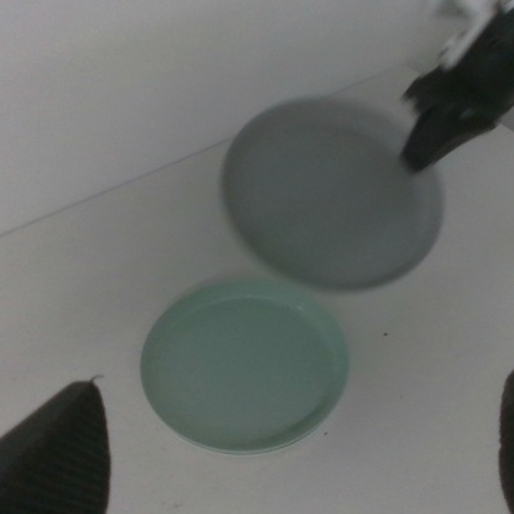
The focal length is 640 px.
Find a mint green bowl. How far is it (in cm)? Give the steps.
Location: (246, 356)
Edge pixels: (142, 367), (347, 367)
Span in the image = 347 - 142 = 205 px
Physical span ≈ 18.5 cm
Depth = focal length · physical span / span in the image = 640 · 18.5 / 205 = 57.8 cm
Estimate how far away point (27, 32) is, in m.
0.578
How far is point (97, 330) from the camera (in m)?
0.617
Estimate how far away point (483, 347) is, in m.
0.614
